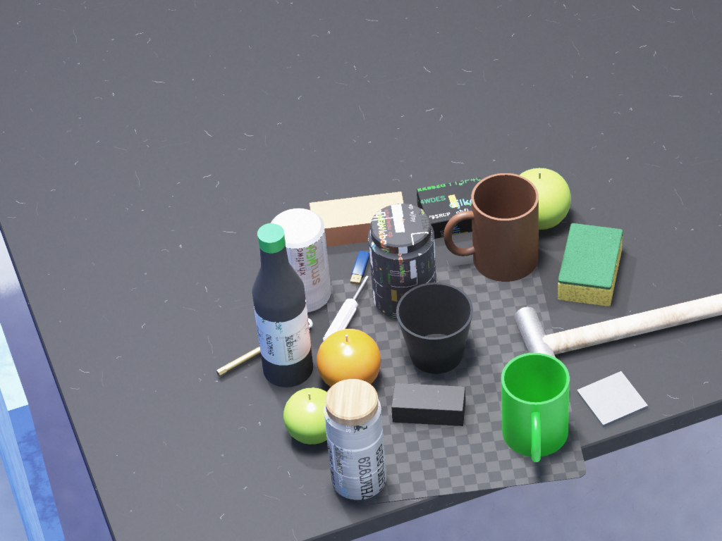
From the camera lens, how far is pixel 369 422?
7.465ft

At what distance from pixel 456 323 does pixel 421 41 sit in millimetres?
550

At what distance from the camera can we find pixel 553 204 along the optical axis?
2592 mm

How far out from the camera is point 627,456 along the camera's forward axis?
10.507 feet

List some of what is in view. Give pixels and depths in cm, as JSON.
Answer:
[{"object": "tile", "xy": [612, 399], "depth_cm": 244.0}, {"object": "mug", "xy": [501, 227], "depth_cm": 251.3}]

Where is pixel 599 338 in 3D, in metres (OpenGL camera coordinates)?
(0.282, -0.080, -2.487)

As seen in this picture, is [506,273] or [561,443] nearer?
[561,443]

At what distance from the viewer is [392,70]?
9.392 feet

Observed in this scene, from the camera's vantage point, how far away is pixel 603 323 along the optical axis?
8.176 feet

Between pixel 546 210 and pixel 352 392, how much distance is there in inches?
17.33

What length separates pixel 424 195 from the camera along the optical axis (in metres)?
2.65

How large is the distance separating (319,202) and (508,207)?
24.0 cm

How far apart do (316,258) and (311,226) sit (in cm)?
4.0

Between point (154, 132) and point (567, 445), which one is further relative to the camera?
point (154, 132)

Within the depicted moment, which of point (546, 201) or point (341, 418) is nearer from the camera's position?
point (341, 418)

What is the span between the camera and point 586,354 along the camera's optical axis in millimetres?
2496

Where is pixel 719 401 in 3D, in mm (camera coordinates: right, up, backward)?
(414, -151, -2437)

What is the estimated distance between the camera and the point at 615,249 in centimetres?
256.0
